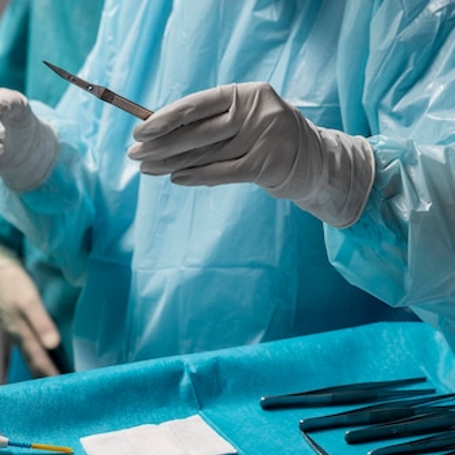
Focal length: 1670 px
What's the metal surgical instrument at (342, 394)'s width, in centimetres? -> About 1.3 cm
